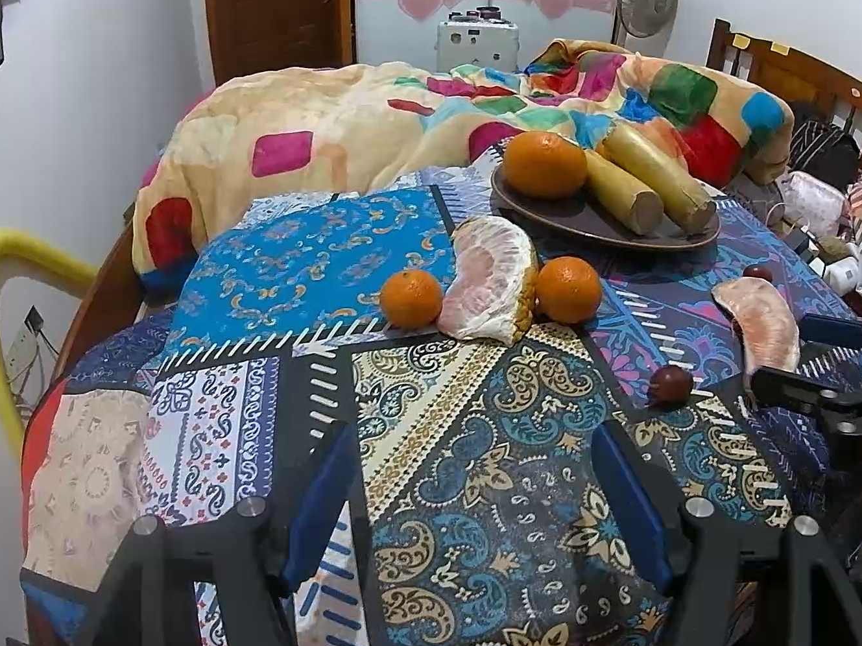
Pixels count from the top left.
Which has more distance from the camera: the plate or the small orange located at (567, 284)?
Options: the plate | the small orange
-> the plate
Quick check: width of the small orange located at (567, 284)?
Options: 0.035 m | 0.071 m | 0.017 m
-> 0.035 m
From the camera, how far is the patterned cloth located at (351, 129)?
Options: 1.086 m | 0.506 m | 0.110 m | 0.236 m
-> 0.506 m
